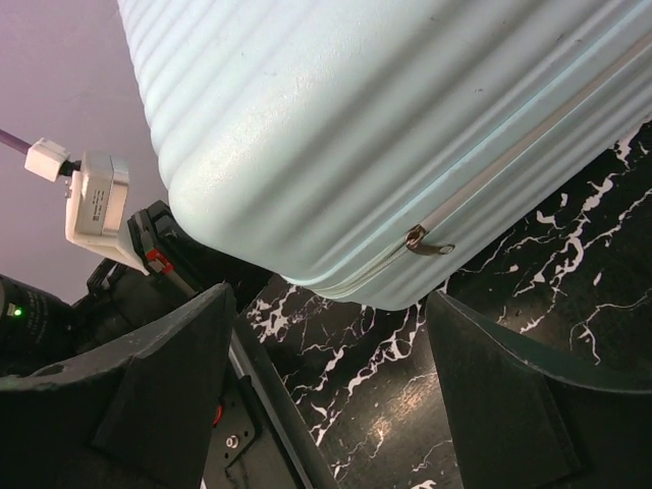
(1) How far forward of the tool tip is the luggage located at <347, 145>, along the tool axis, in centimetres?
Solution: 6.9 centimetres
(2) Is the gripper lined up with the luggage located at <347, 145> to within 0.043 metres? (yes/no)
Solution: yes
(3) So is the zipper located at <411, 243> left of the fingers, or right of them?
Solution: right
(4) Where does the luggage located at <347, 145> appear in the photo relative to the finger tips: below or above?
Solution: above
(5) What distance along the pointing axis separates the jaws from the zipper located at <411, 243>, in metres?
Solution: 0.075 metres
